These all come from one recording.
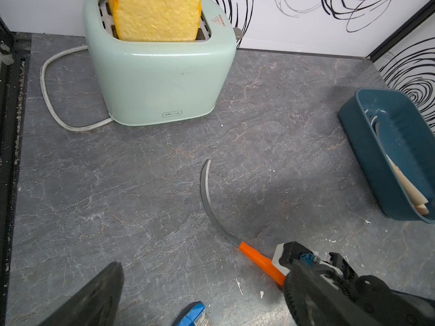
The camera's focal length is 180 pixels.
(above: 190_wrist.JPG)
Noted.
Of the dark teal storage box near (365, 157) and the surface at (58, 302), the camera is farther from the dark teal storage box near (365, 157).
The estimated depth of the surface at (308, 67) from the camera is 62.6 cm.
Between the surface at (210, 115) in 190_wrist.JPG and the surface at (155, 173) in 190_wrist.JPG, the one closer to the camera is the surface at (155, 173) in 190_wrist.JPG.
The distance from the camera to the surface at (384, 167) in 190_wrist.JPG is 46.2 cm.
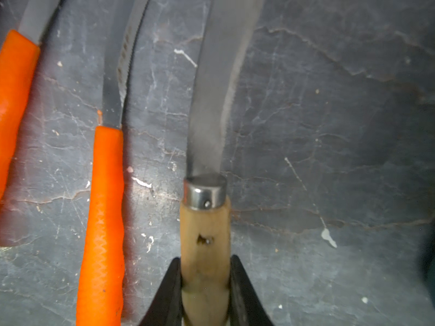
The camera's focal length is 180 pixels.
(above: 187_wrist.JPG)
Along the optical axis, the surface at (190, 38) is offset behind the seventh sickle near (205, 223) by 3.1 cm.
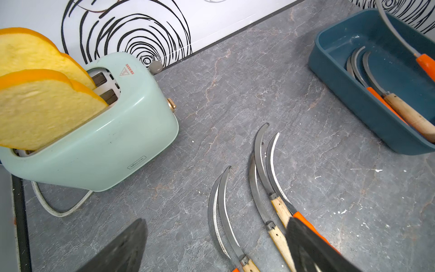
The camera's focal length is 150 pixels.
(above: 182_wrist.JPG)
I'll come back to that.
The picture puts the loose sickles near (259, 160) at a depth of 34.2 cm.
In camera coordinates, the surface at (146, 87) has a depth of 23.5 cm.
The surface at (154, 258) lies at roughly 28.7 cm from the camera.
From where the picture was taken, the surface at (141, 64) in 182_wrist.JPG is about 24.9 cm away.
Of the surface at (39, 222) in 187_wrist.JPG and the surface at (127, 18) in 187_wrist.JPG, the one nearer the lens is the surface at (127, 18) in 187_wrist.JPG.
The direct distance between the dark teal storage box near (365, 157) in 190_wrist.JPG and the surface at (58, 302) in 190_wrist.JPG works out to 69.3 cm.
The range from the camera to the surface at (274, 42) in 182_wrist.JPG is 48.6 cm.
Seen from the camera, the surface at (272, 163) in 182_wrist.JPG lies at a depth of 34.5 cm.
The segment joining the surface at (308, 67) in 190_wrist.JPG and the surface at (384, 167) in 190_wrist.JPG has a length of 35.9 cm.
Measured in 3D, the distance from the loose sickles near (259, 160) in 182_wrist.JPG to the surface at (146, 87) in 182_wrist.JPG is 26.0 cm.
